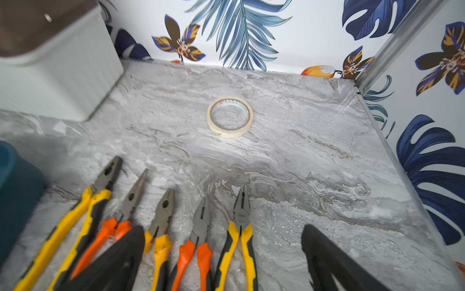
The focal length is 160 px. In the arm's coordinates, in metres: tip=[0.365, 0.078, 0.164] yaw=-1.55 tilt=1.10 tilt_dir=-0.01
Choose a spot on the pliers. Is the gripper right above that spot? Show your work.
Pliers: at (239, 228)
Where the gripper would land: (218, 255)
Gap right in the image ≈ 0.030 m
Gap up in the image ≈ 0.030 m
Image right, in the arm's axes = (cos(yaw), sin(yaw)) = (cos(-1.55), sin(-1.55)) = (0.021, -1.000)
Image up, in the arm's axes = (-sin(yaw), cos(yaw)) = (1.000, 0.021)
Move = gap right × image right + gap up × image up = 0.030 × (0.021, -1.000) + 0.030 × (1.000, 0.021) = (0.031, -0.029) m
Target = tip + move = (0.365, 0.078) + (0.031, -0.029) = (0.396, 0.049) m
Length of the move = √(0.031² + (-0.029)²) = 0.042 m
Lined up (within 0.02 m)? 0.042 ≥ 0.02, so no
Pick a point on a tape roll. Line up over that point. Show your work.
Tape roll: at (230, 133)
Where the gripper would land: (218, 255)
Gap right in the image ≈ 0.015 m
Gap up in the image ≈ 0.182 m
Image right, in the arm's axes = (cos(yaw), sin(yaw)) = (cos(-1.55), sin(-1.55)) = (0.021, -1.000)
Image up, in the arm's axes = (-sin(yaw), cos(yaw)) = (1.000, 0.021)
Move = gap right × image right + gap up × image up = 0.015 × (0.021, -1.000) + 0.182 × (1.000, 0.021) = (0.182, -0.011) m
Target = tip + move = (0.365, 0.078) + (0.182, -0.011) = (0.547, 0.067) m
Length of the move = √(0.182² + (-0.011)²) = 0.182 m
Already lined up (within 0.02 m)? 0.182 ≥ 0.02, so no
